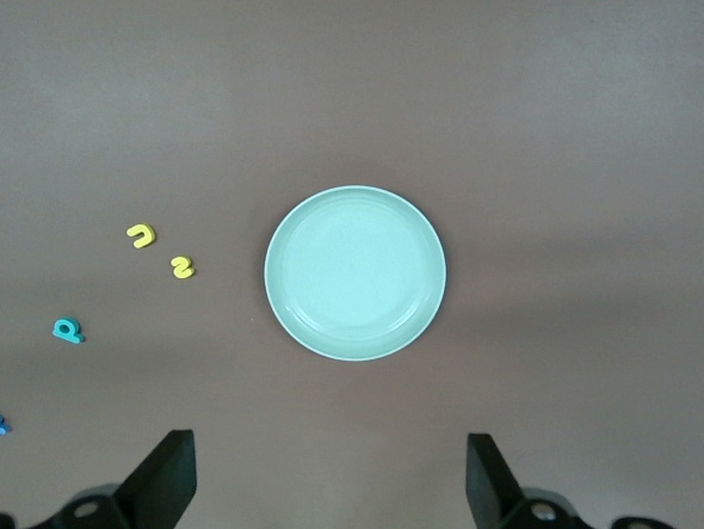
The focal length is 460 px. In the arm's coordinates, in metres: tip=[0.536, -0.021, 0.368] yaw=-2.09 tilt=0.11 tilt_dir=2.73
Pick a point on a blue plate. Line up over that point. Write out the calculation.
Blue plate: at (356, 272)
Going straight down, the gripper lands at: (348, 255)
Gap right in the image ≈ 0.008 m
Gap up in the image ≈ -0.020 m
Image right, in the arm's axes = (cos(yaw), sin(yaw)) = (cos(-2.09), sin(-2.09)) = (-0.496, -0.868)
Image up, in the arm's axes = (-sin(yaw), cos(yaw)) = (0.868, -0.496)
Move = gap right × image right + gap up × image up = 0.008 × (-0.496, -0.868) + (-0.020) × (0.868, -0.496) = (-0.021, 0.003) m
Target = tip + move = (0.536, -0.021) + (-0.021, 0.003) = (0.515, -0.018) m
Length of the move = √((-0.021)² + 0.003²) = 0.021 m
Lined up to begin with (within 0.02 m)? 0.021 ≥ 0.02, so no
